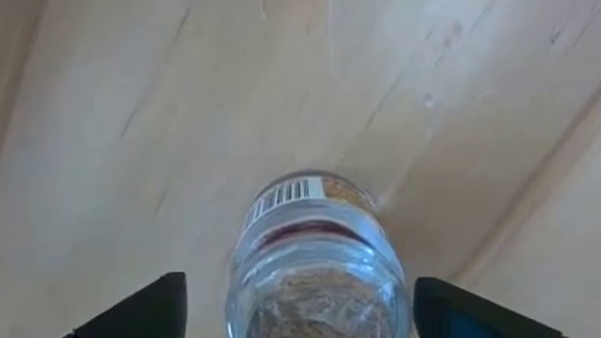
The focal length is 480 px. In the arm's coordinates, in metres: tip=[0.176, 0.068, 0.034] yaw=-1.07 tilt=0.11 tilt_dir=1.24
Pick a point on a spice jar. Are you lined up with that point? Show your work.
Spice jar: at (318, 304)
Spot straight below the gripper: (302, 294)
Gap right in the picture ≈ 0.003 m
Gap up in the picture ≈ 0.007 m (as if seen from straight overhead; perspective puts the point's pixel below the landing spot)
Picture right, in the arm's axes = (cos(yaw), sin(yaw)) = (cos(-1.07), sin(-1.07)) = (0.480, -0.877)
Picture up, in the arm's axes = (-sin(yaw), cos(yaw)) = (0.877, 0.480)
Move = gap right * picture right + gap up * picture up = 0.003 * (0.480, -0.877) + 0.007 * (0.877, 0.480) = (0.008, 0.001) m
Target = tip + move = (0.176, 0.068) + (0.008, 0.001) = (0.184, 0.069) m
Distance to move = sqrt(0.008^2 + 0.001^2) = 0.008 m
Lined up (within 0.02 m)? 0.008 < 0.02, so yes
